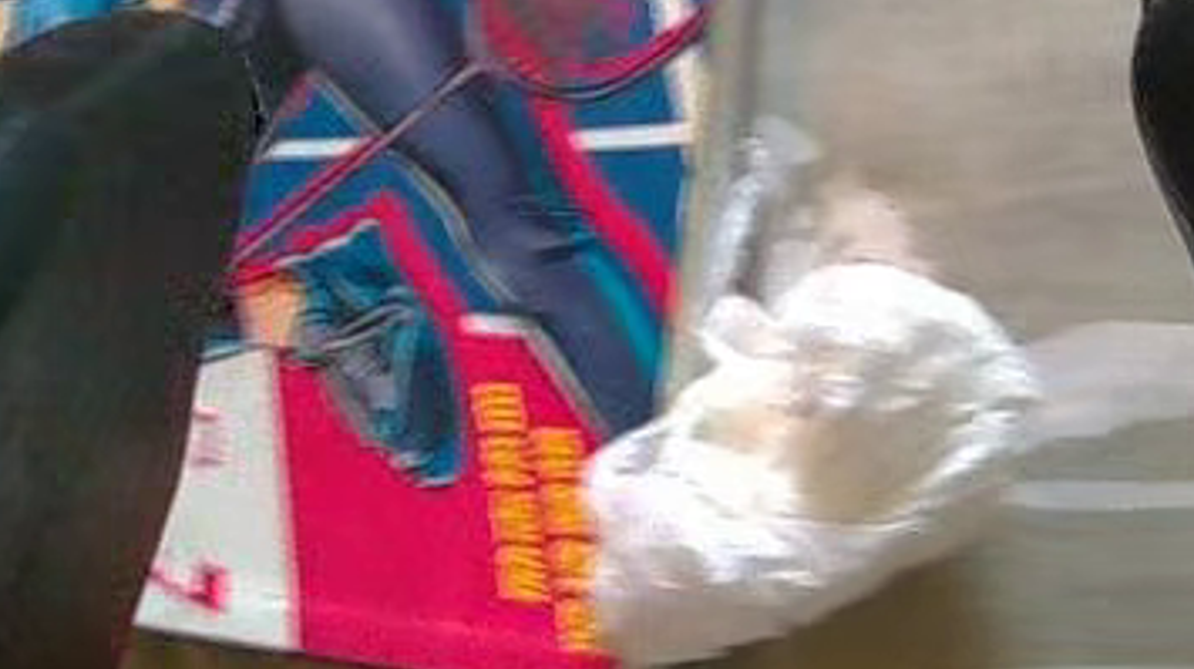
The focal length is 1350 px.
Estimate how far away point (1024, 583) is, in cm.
16.5
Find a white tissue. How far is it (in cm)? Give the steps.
Location: (832, 452)
Opposite edges: (601, 536), (1009, 345)
Apparent span = sqrt((1009 - 601)^2 + (536 - 345)^2) = 450 px
True span: about 5.1 cm
Distance from the camera = focal length * true span / apparent span = 1350 * 5.1 / 450 = 15.3 cm
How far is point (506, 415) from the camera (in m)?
0.181
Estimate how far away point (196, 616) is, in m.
0.190
